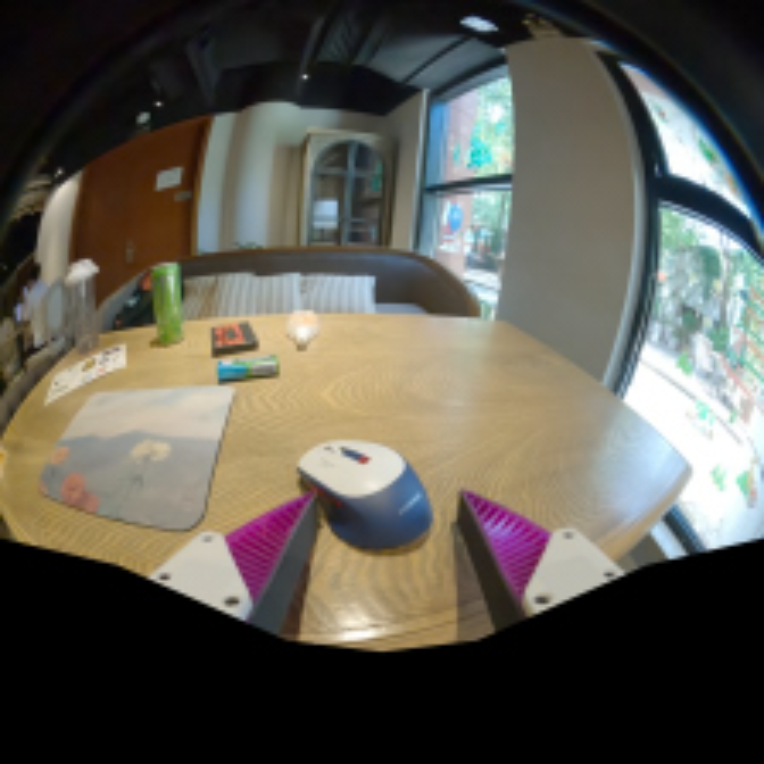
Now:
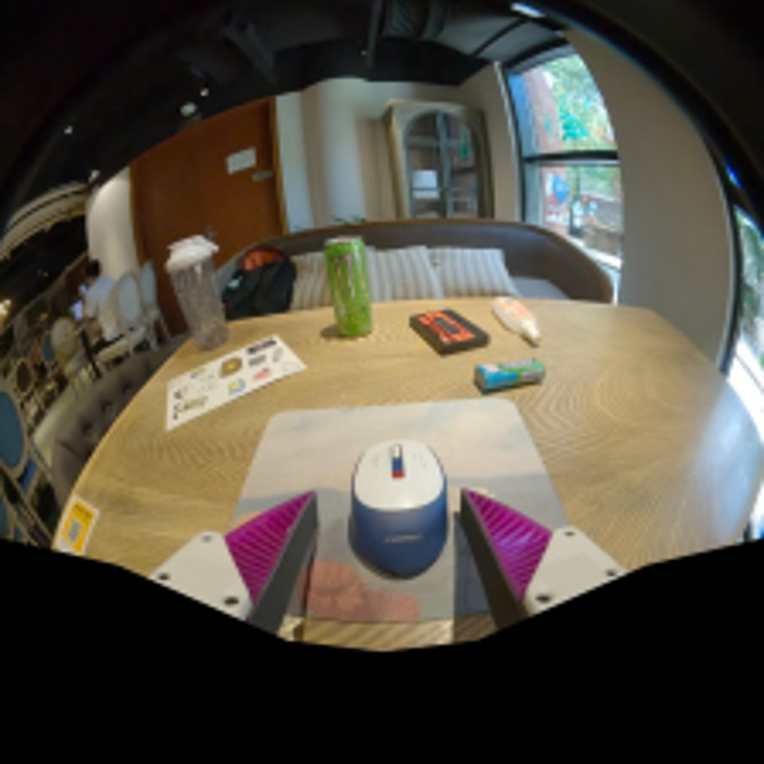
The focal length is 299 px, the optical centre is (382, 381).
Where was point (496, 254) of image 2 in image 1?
[366, 280]
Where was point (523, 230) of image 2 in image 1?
[402, 257]
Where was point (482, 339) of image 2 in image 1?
[251, 343]
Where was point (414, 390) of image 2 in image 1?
[174, 381]
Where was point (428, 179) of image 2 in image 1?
[328, 208]
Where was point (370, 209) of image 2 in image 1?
[271, 236]
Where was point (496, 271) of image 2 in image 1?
[359, 296]
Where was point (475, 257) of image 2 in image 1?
[344, 283]
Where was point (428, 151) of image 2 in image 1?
[334, 181]
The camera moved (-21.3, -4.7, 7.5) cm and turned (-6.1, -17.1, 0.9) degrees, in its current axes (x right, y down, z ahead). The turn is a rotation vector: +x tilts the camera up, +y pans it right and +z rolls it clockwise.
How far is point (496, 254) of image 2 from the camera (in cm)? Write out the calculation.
Match in image 1: (366, 280)
Lens distortion: too large to triangulate
Estimated depth ≈ 123.8 cm
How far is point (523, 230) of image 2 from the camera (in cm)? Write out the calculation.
Match in image 1: (402, 257)
Lens distortion: too large to triangulate
Estimated depth ≈ 122.4 cm
